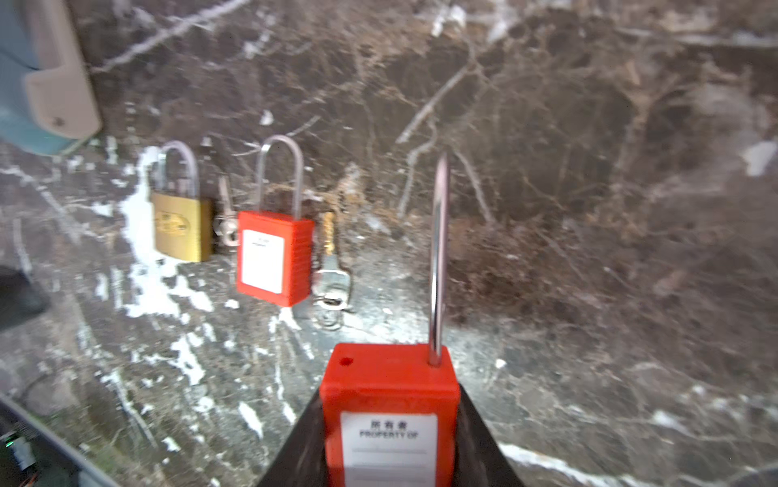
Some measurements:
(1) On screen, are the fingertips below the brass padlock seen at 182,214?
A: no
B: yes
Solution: B
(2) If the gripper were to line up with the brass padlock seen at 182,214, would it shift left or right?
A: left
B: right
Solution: A
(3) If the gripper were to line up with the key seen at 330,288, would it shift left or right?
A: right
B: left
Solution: B
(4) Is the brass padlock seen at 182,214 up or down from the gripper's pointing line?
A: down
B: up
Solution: B
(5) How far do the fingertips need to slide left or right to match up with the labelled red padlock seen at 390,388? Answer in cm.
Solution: Right: 0.2 centimetres.
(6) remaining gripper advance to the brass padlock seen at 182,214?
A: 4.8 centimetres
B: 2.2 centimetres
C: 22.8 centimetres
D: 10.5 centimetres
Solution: D
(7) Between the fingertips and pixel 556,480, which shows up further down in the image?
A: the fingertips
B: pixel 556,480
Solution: B
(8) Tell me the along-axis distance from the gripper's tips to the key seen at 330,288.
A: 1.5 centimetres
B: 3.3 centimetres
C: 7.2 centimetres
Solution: C
